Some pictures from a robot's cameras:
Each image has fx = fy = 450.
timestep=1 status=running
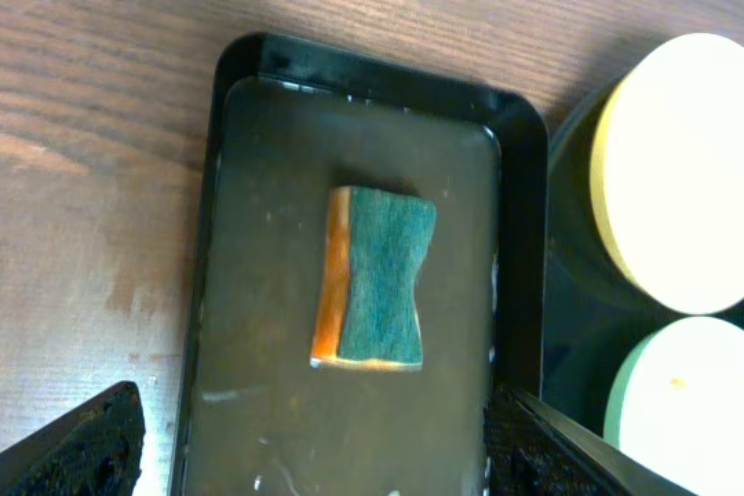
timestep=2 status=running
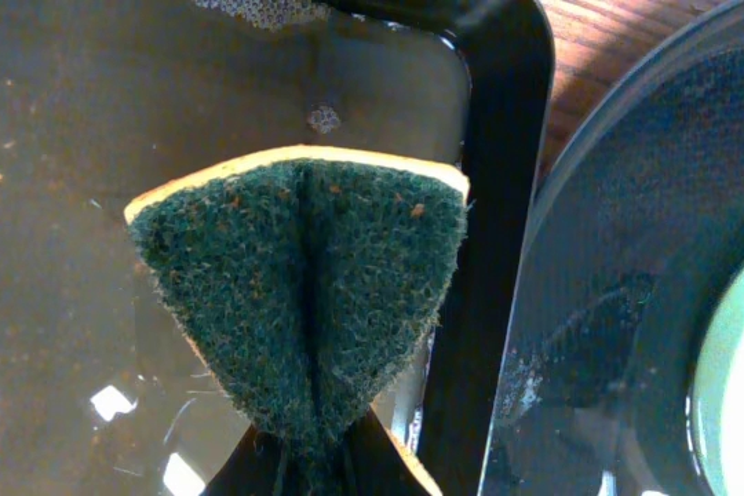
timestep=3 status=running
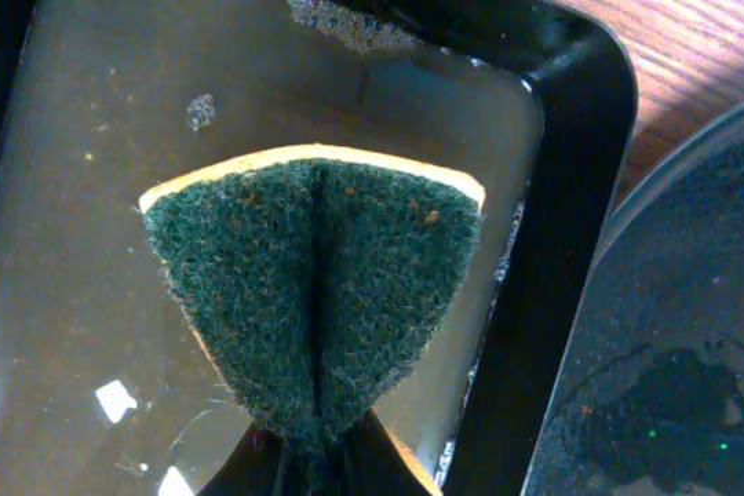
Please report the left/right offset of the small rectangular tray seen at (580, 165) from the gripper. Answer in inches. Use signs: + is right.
3.4
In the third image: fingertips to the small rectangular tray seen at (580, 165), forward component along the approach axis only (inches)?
2.8
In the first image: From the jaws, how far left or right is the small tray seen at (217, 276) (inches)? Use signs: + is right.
-2.0
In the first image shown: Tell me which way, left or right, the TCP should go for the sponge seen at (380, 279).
right
